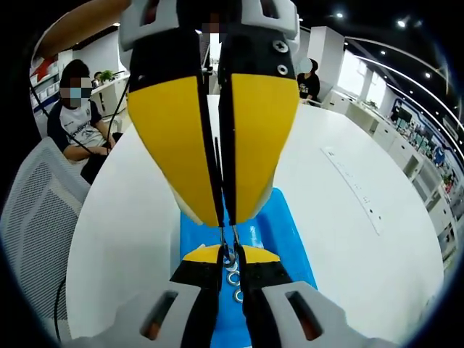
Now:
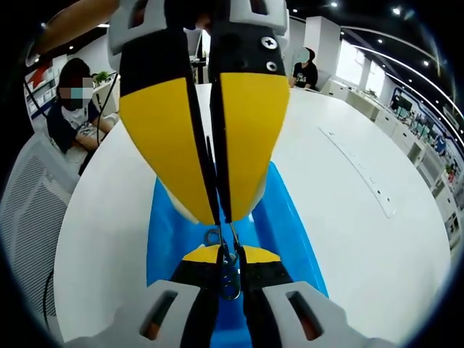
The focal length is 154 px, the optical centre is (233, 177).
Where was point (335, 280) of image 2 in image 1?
[327, 288]
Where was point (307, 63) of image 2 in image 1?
[310, 74]
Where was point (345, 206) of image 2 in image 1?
[339, 224]
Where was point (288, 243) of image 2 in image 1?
[290, 258]
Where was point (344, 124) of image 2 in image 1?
[344, 142]
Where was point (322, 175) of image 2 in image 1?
[321, 196]
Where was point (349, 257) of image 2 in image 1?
[339, 269]
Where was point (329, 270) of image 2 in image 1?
[322, 279]
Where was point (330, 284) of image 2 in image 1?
[323, 291]
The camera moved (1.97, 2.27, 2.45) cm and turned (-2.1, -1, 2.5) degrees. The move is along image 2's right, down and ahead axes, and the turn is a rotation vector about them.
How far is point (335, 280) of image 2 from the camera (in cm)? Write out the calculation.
In image 1: (327, 288)
Lens distortion: too large to triangulate
Depth by eye ≈ 11.4 cm
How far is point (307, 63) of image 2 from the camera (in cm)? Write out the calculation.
In image 1: (310, 74)
Lens distortion: too large to triangulate
Depth by eye ≈ 147.3 cm
